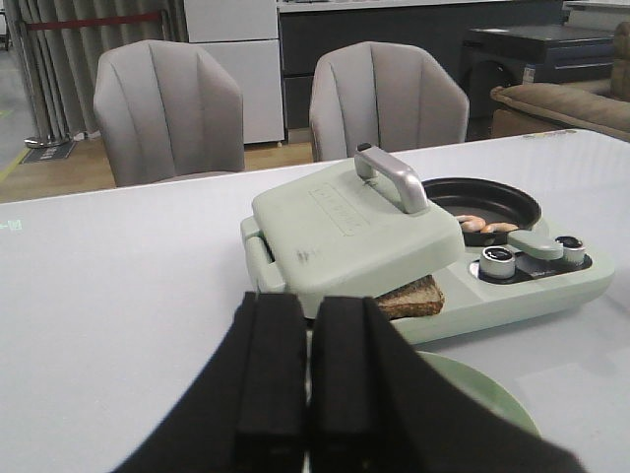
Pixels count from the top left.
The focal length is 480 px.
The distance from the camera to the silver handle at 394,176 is 46 cm.
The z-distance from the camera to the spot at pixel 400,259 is 42 cm.
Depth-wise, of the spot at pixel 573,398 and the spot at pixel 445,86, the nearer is the spot at pixel 573,398.
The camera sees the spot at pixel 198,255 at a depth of 67 cm.
